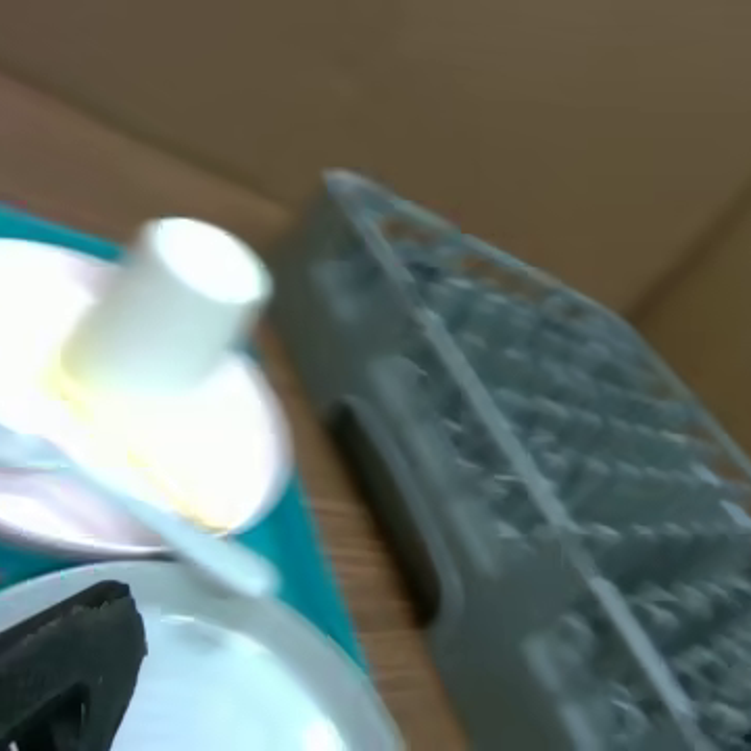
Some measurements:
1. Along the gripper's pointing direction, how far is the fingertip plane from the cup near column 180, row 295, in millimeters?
Something like 206 mm.
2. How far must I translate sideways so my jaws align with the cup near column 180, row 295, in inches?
4.8 in to the left to line up with the cup near column 180, row 295.
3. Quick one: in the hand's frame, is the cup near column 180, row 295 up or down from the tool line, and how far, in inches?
The gripper's vertical error to the cup near column 180, row 295, expressed in its own frame, is 1.0 in down.
